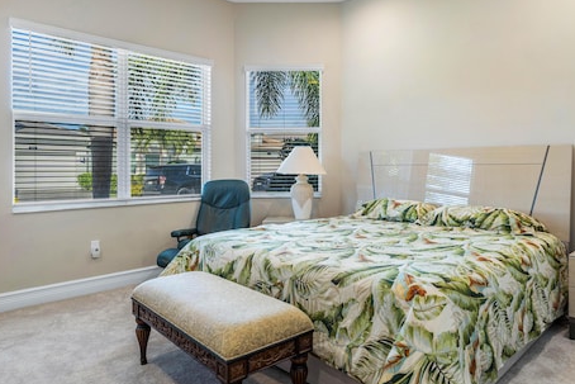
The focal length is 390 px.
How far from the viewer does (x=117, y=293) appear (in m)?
3.62

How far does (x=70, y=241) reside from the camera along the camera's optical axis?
351cm

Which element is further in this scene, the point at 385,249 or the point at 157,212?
the point at 157,212

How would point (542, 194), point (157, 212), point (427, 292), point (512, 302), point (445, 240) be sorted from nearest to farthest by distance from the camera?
point (427, 292) → point (512, 302) → point (445, 240) → point (542, 194) → point (157, 212)

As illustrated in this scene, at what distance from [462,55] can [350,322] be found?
287cm

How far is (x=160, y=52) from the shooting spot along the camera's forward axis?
3.96 m

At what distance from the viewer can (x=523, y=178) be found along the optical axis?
9.91 feet

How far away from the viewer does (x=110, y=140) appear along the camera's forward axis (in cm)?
375

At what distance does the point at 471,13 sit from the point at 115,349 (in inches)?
151

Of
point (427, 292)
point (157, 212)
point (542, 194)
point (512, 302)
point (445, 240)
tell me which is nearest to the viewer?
point (427, 292)

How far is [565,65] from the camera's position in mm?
2886

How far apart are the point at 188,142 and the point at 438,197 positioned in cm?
262

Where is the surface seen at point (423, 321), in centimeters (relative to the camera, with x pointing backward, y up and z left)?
(-147, -48, -51)

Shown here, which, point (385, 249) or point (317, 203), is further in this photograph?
point (317, 203)

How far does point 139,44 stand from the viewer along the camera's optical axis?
382 cm

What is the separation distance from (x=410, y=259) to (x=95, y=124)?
3059mm

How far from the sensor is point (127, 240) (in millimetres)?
3838

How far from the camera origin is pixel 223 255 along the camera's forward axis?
7.87ft

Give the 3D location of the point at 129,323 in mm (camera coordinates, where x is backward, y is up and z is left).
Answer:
(-2902, -935, 1119)

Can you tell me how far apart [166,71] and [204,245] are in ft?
7.43

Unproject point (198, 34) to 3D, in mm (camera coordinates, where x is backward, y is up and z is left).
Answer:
(-4227, 1702, 958)

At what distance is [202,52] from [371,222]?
2.60 meters

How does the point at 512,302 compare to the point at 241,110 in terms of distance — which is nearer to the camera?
the point at 512,302
